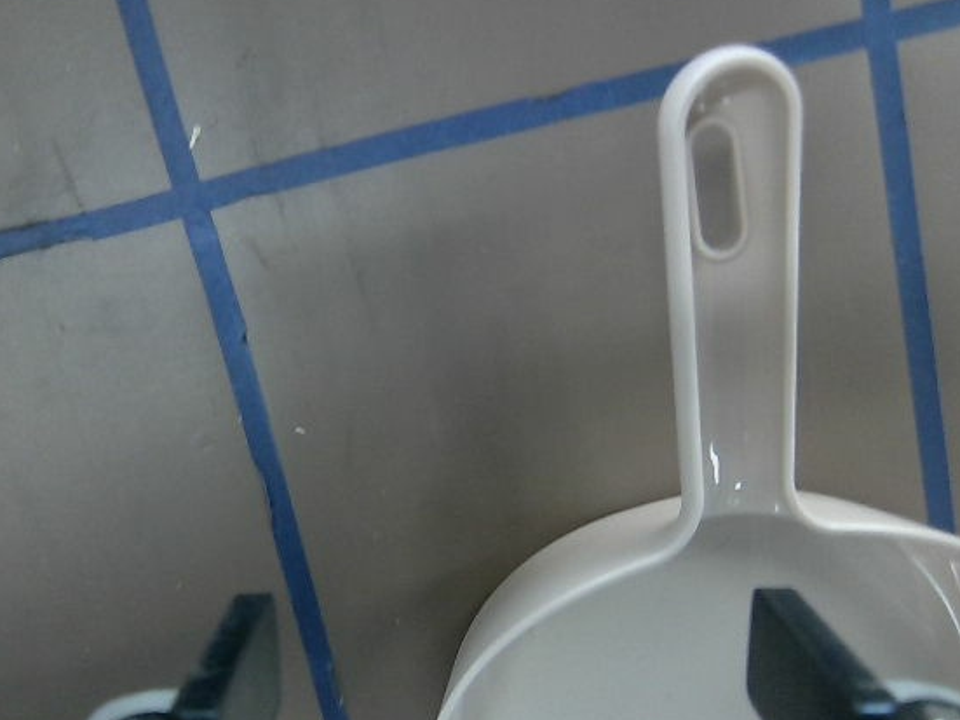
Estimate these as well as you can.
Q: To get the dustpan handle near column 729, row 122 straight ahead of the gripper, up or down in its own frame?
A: up
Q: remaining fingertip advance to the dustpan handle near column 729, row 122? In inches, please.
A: around 5.6 inches
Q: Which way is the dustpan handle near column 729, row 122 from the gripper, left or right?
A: right
